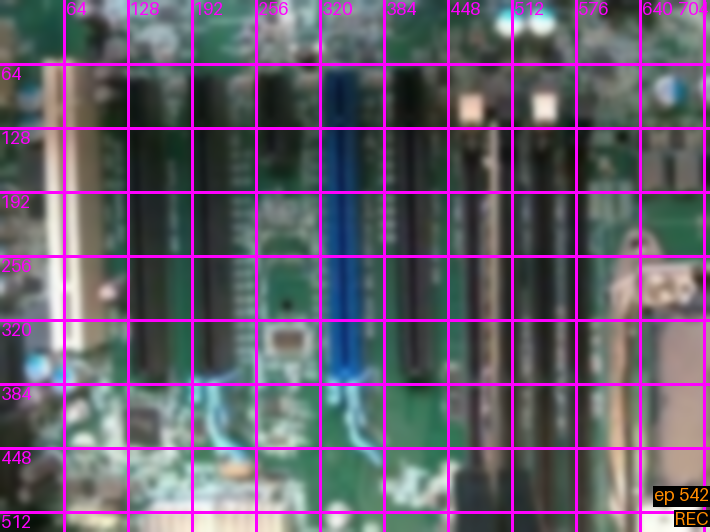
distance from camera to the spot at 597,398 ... 209 millimetres
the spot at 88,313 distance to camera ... 222 millimetres
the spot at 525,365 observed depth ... 211 millimetres
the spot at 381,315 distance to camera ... 219 millimetres
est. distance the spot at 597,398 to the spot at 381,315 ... 70 millimetres
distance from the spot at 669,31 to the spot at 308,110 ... 111 millimetres
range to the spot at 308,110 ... 218 millimetres
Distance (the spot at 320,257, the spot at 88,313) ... 71 millimetres
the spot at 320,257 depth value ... 221 millimetres
